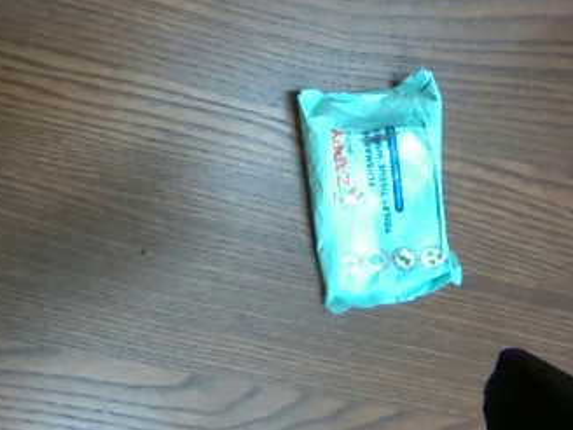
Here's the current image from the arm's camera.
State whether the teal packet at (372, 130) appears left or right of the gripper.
The teal packet? right.
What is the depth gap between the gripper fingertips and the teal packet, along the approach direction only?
The teal packet is 8.6in ahead.
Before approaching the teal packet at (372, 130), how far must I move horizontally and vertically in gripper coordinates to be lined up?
Move 3.4in to the right and 1.7in down.
